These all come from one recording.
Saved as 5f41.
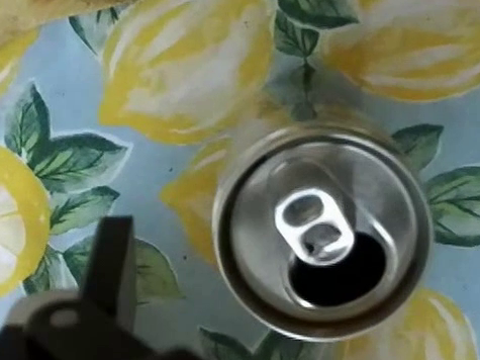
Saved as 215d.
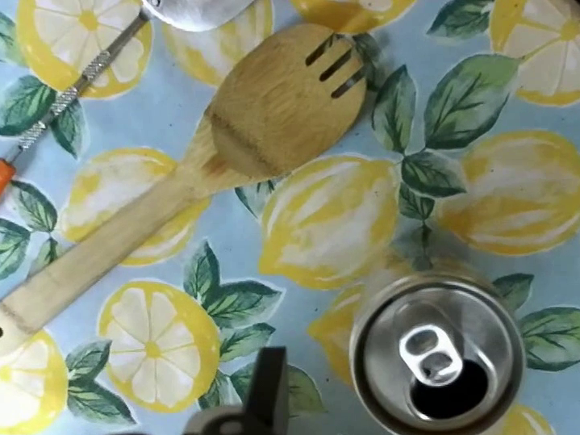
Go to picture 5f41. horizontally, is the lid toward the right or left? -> Right
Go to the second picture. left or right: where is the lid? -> Right
